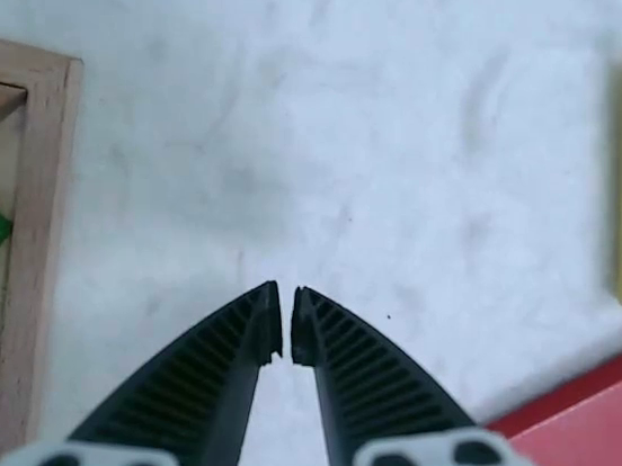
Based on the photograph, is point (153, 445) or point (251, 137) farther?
point (251, 137)

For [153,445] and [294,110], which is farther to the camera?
[294,110]

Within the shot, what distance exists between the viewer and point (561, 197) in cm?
13.6

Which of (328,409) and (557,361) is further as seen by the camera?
(557,361)

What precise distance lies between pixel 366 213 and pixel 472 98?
0.039m

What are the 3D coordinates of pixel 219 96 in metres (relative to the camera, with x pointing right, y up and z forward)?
(-0.023, 0.035, 0.128)

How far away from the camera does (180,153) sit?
13.2cm

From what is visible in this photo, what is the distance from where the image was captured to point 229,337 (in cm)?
11.0

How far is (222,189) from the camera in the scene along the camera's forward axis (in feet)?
0.442

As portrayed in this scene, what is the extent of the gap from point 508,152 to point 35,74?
0.120m

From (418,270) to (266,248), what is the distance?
0.137 feet

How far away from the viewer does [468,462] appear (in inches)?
3.12

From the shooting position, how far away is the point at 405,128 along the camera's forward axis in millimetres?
131

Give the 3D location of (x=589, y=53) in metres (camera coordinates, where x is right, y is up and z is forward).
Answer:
(0.067, 0.044, 0.126)

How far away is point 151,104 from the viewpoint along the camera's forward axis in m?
0.129

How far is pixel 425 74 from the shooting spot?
0.127m

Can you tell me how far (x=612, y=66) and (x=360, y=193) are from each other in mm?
68

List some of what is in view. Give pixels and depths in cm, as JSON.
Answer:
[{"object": "table", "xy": [388, 128], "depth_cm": 13.1}]
